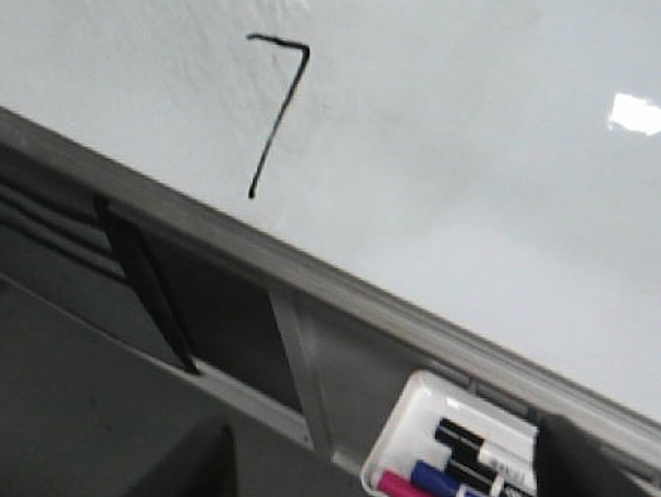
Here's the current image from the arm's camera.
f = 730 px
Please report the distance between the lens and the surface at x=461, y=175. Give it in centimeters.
31.5
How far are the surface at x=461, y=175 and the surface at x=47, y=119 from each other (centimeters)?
23.6
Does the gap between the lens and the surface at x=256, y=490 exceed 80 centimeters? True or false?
True
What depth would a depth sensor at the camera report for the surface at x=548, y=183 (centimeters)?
29.8
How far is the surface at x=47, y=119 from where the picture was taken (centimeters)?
41.6
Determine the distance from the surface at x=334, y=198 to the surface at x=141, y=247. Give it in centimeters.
30.4
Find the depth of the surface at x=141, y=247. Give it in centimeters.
60.8
